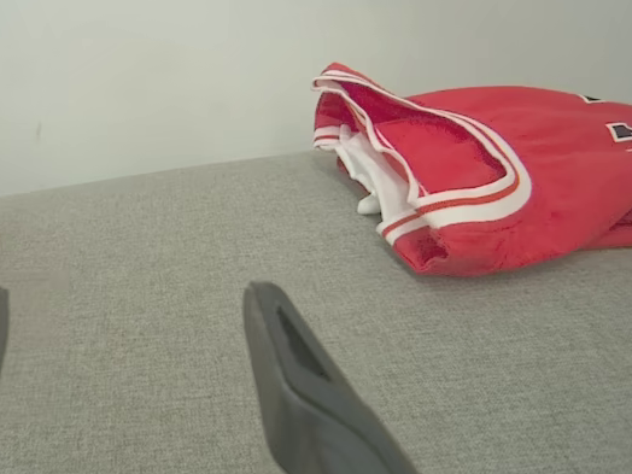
- How far back from the lens is the point at column 520, row 16? Roughly is fine.
- ~0.62 m
- Between the point at column 477, row 200 and the point at column 104, row 111, which is at greater depth?
- the point at column 104, row 111
- Determine the additional camera distance of the point at column 422, row 109 over the point at column 111, row 415. Roughly is fine.
- ~0.17 m
- what is distance of the point at column 129, row 466 to the camera
Roughly is fine.
- ~0.19 m
- Tell me the distance from the camera to the point at column 367, row 249. Roughly is fine.
- ~0.32 m
- How far do you reckon the point at column 129, row 466 is from the point at column 520, row 16? Roughly is fine.
- ~0.57 m
